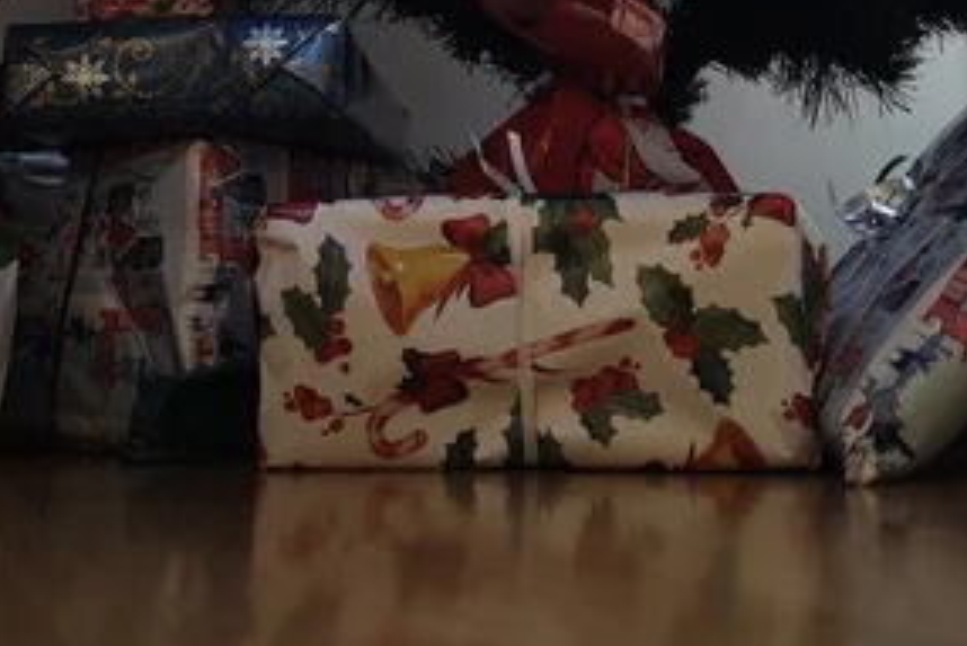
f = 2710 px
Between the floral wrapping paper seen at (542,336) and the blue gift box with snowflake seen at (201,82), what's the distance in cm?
28 centimeters
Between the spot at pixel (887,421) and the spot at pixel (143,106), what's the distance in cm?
48 centimeters
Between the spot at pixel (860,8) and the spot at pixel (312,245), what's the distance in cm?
52 centimeters
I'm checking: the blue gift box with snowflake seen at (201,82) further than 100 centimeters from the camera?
yes
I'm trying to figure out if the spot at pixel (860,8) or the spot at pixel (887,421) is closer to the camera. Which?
the spot at pixel (887,421)
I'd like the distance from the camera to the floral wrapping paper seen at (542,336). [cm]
141 centimeters
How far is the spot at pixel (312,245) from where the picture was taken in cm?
145 centimeters
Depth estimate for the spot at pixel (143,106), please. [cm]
157 centimeters
